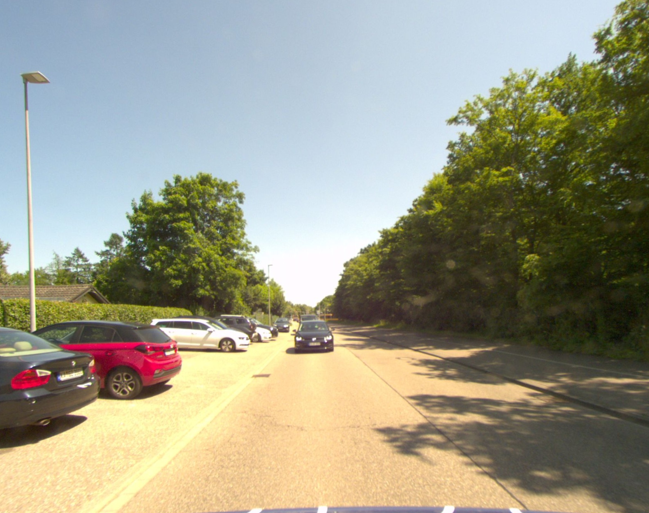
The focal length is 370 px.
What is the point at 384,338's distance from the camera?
2500cm

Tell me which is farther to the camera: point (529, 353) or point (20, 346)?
point (529, 353)

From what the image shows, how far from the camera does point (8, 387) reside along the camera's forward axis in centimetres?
409

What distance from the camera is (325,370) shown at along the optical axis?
10.4 metres

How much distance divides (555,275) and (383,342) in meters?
8.99

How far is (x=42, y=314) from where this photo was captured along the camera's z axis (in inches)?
481

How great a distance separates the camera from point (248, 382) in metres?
9.89

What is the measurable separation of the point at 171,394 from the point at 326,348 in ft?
32.2

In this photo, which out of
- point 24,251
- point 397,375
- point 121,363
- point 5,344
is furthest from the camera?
point 24,251

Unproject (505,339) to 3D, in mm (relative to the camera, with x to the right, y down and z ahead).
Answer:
(8658, 3993, 17516)

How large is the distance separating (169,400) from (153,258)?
2583 centimetres

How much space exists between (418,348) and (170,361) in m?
12.3

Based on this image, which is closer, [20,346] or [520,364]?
[20,346]

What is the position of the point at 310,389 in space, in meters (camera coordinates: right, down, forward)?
(-0.32, 3.14, 8.45)

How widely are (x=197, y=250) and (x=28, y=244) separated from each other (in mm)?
23202

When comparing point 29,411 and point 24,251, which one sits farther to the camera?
point 24,251

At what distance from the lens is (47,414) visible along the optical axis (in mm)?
4311

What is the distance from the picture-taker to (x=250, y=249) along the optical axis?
34109 mm

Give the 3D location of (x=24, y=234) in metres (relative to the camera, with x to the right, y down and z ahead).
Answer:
(-8.38, -0.55, 10.68)

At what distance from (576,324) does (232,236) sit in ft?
90.6

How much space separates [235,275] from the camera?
3215 cm

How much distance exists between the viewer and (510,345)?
50.7 feet

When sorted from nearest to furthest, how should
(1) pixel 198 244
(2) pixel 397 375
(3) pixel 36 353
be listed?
(3) pixel 36 353 → (2) pixel 397 375 → (1) pixel 198 244
